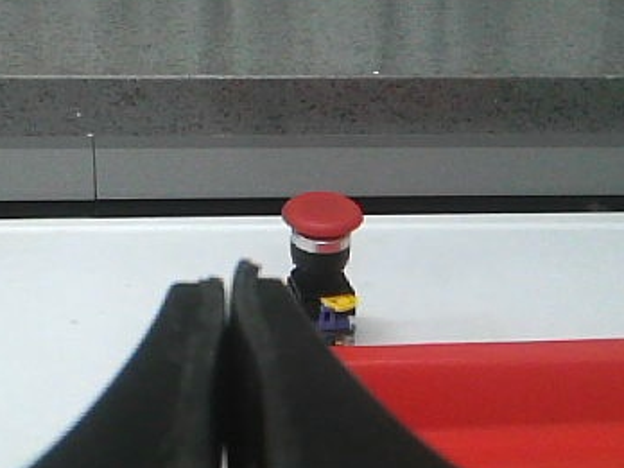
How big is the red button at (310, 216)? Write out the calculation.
Real size ≈ 3.8 cm
Edges: (282, 216), (363, 216)
Apparent size = 363 - 282 = 81 px
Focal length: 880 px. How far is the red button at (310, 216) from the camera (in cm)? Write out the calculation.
Depth = focal length * real size / apparent size = 880 * 3.8 / 81 = 41.3 cm
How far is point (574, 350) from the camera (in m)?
0.397
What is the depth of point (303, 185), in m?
0.584
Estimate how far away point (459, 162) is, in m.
0.581
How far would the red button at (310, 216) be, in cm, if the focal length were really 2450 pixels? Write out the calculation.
Depth = focal length * real size / apparent size = 2450 * 3.8 / 81 = 114.9 cm
